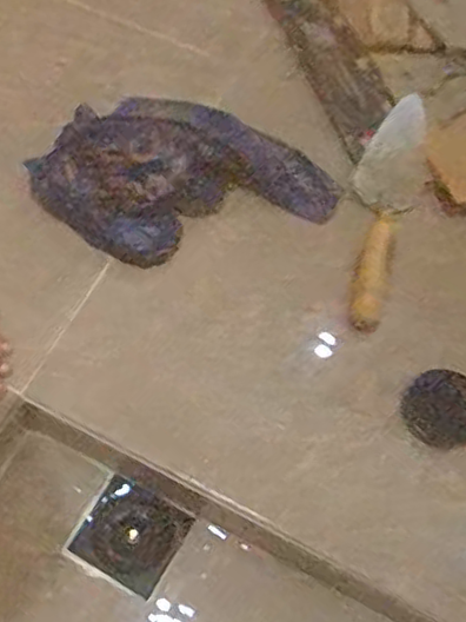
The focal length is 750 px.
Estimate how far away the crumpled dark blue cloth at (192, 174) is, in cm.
82.4
